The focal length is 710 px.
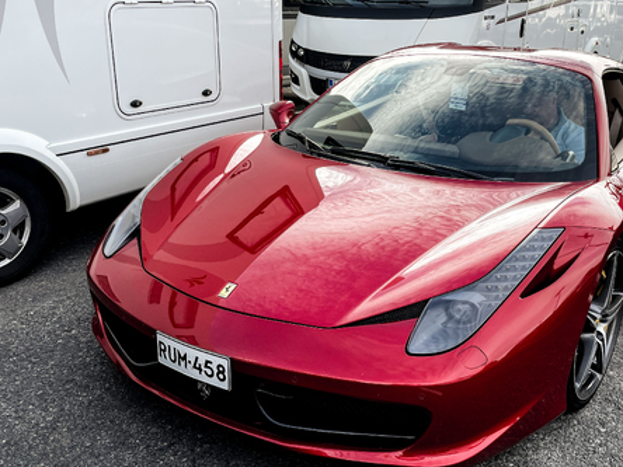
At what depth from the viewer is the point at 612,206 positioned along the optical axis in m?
2.71

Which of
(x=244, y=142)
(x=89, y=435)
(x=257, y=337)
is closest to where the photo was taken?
(x=257, y=337)

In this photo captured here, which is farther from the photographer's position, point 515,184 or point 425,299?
point 515,184

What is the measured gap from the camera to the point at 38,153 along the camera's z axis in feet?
12.6

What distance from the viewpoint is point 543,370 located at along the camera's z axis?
2244mm

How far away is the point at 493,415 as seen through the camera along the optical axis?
2.13m

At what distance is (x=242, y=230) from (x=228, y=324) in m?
0.51

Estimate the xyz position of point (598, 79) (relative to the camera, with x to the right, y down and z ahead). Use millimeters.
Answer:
(1333, -717, 3262)

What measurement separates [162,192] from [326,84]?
4.61 m

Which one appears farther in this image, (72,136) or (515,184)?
(72,136)

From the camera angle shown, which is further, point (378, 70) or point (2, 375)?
point (378, 70)

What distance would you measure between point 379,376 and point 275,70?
11.8 feet

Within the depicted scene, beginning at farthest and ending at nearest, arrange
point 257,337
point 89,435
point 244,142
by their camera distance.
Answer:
point 244,142 → point 89,435 → point 257,337

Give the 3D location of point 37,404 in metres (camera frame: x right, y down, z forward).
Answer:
(-1.05, 0.65, 2.75)

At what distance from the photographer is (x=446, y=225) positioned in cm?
250

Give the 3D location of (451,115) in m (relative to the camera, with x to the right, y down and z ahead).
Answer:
(0.63, -0.53, 3.17)

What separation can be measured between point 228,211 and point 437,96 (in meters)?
1.19

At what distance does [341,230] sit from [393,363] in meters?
0.64

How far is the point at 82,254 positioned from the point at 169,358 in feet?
7.38

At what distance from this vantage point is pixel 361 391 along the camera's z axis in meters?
2.00

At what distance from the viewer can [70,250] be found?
4.37m

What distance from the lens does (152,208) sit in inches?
114

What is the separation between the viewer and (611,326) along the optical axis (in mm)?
2892
